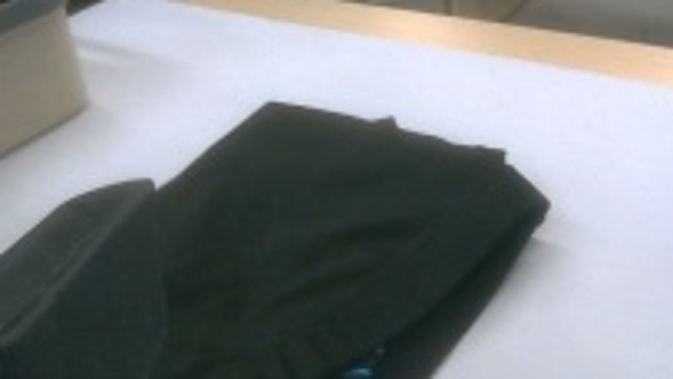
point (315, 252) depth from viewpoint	0.31 metres
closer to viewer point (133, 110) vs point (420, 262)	Point (420, 262)
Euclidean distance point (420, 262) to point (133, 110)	0.28 metres
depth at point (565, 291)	0.30 metres
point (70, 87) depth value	0.49 metres
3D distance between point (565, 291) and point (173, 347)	0.16 metres
